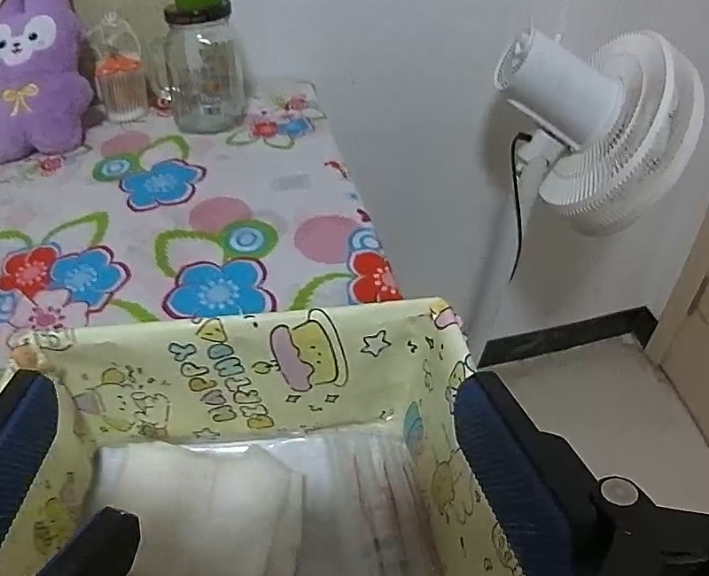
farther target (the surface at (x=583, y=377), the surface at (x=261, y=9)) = surface at (x=583, y=377)
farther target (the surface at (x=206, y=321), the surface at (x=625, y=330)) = surface at (x=625, y=330)
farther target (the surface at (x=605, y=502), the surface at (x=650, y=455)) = surface at (x=650, y=455)
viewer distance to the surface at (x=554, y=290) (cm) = 113.1
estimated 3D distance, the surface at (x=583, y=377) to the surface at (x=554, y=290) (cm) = 28.5
